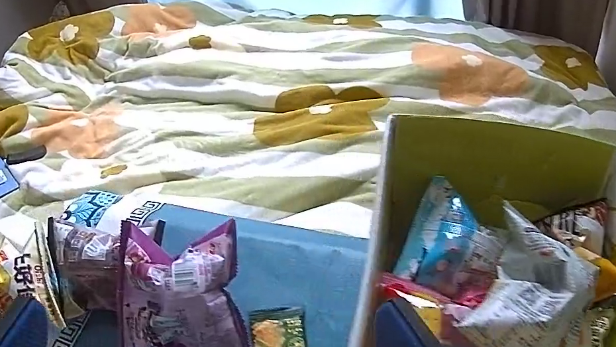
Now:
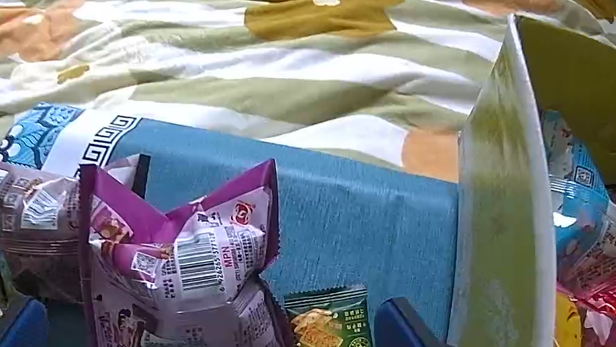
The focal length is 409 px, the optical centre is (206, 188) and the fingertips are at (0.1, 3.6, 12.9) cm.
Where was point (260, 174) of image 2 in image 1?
[225, 226]
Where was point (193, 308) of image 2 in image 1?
[180, 296]
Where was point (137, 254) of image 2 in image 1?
[151, 268]
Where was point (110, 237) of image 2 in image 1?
[136, 260]
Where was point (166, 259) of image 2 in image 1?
[167, 270]
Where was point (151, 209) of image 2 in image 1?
[165, 253]
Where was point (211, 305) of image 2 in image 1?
[190, 295]
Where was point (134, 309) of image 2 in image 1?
[148, 304]
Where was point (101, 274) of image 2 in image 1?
[130, 284]
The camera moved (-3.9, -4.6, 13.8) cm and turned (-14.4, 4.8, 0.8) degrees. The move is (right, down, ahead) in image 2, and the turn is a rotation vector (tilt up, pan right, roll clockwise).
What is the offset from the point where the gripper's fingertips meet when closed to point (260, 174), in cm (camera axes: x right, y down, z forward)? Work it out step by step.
Same point in image 1: (225, 226)
Lens distortion: small
Corrected for the turn = (225, 226) rotated by (14.4, -4.8, -0.8) degrees = (190, 122)
Disparity in x = 190 − 260 = -70 px
Pixels from centre = 190 − 206 = -16 px
Depth = (focal length × move right − pixels from centre × move ahead) / disparity = (409 × (-3.9) − (-16) × 13.8) / (-70) = (-1595.1 − (-220.8)) / (-70) = -1374.3 / (-70) = 19.6 cm
Right of the camera = (x − centre x) × depth / focal length = (260 − 206) × 19.6 / 409 = 2.6 cm
Down from the camera = (y − centre y) × depth / focal length = (174 − 188) × 19.6 / 409 = -0.7 cm
Offset = (right, down, depth) − fingertips = (2.6, -0.7, 19.6) − (0.1, 3.6, 12.9) = (2.5, -4.3, 6.7) cm
Between the fingers? no
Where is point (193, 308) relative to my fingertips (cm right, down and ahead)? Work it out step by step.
Same point in image 1: (180, 296)
Lens distortion: small
Corrected for the turn = (180, 296) rotated by (14.4, -4.8, -0.8) degrees = (147, 192)
Disparity in y = 192 − 308 = -116 px
Pixels from centre = 192 − 188 = 4 px
Depth = (focal length × move down − pixels from centre × move ahead) / disparity = (409 × (-4.6) − 4 × 13.8) / (-116) = (-1881.4 − 55.2) / (-116) = -1936.6 / (-116) = 16.7 cm
Right of the camera ≈ -0.5 cm
Down from the camera ≈ 5.1 cm
Offset = (right, down, depth) − fingertips = (-0.5, 5.1, 16.7) − (0.1, 3.6, 12.9) = (-0.6, 1.5, 3.8) cm
Between the fingers? no
